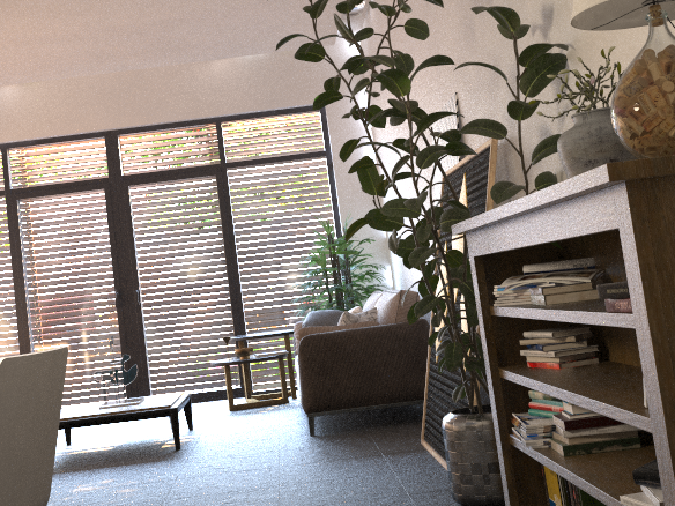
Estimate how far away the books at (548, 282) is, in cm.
368.9
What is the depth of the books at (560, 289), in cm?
346.1
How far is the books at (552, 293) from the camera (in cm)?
364.1
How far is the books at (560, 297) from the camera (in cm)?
344.9
